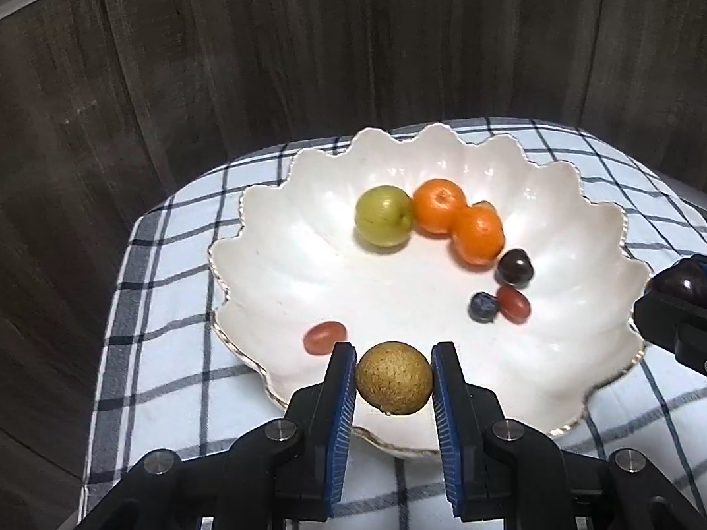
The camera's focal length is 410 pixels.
Q1. If I stand where the camera is, which way do I move my hand to go from the dark plum to the small brown speckled fruit seen at (x=395, y=378), right or left?
A1. left

Q2. If you traced a finger across the picture starting from its right side, would it hit the dark plum after the green fruit seen at (x=383, y=215)?
A2. no

Q3. Which side should I shove the blueberry from, left or right, so it slides out of the frame across the more distant side edge?
A3. right

Q4. In an unaltered print of this photo, which half, left or right, should you tell a friend to check for the part of the checked cloth seen at (x=154, y=304)?
A4. left

Q5. Using a heat-style depth colormap where near is light and far is dark, would the small brown speckled fruit seen at (x=395, y=378) or the dark plum be the darker patch? Answer the small brown speckled fruit seen at (x=395, y=378) or the dark plum.
A5. the dark plum

Q6. If the photo is rotated 90 degrees clockwise, which ends up farther right: the green fruit seen at (x=383, y=215) or the blueberry?
A6. the green fruit

